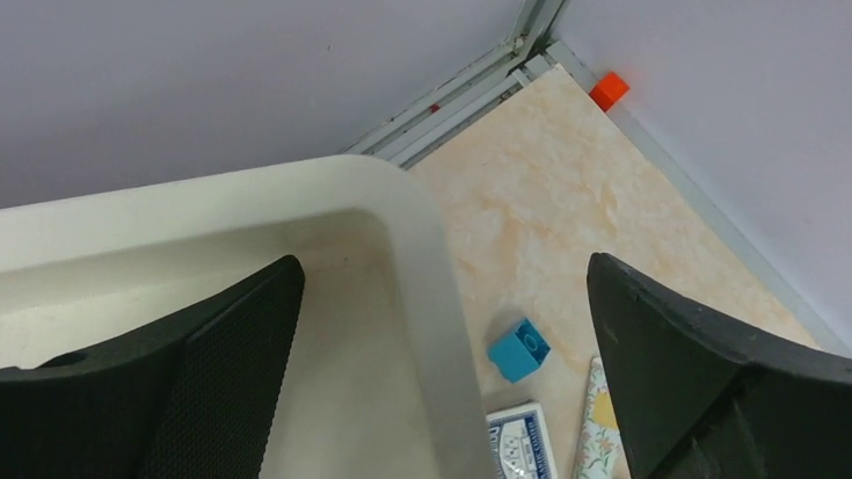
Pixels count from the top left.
the white tray at (176, 212) L-R distance from jaws: 65 mm to the left.
